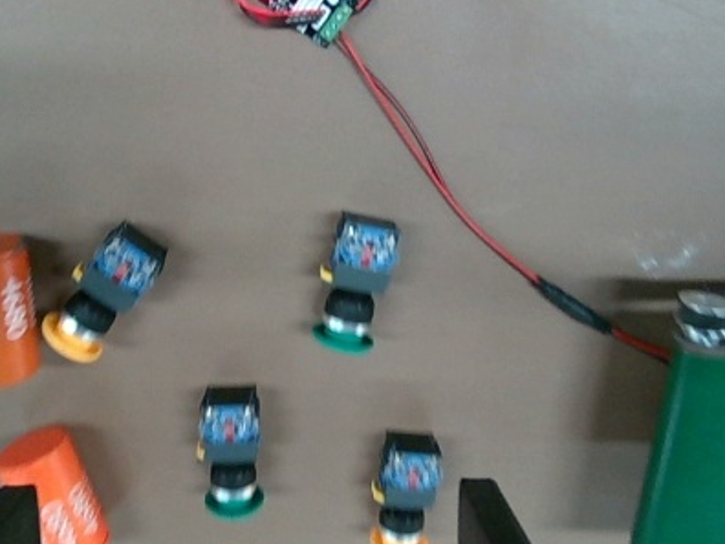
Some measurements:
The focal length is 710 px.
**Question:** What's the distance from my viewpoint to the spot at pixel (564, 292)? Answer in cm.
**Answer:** 45.4

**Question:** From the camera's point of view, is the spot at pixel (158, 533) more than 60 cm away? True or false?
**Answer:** False.

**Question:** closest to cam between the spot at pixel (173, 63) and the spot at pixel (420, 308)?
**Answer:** spot at pixel (173, 63)

